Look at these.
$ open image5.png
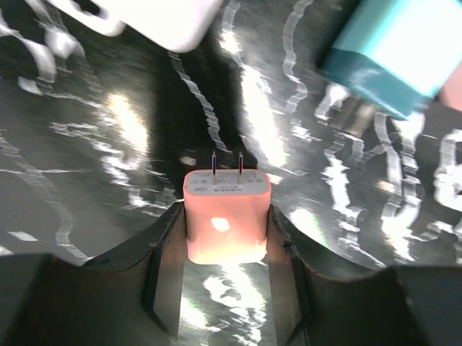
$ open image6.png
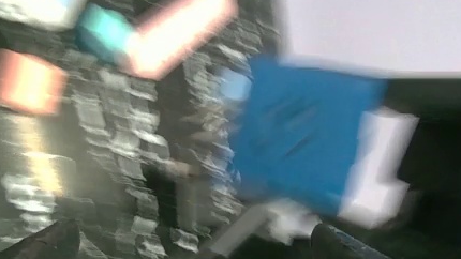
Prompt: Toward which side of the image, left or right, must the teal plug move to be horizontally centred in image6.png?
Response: right

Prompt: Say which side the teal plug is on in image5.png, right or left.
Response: right

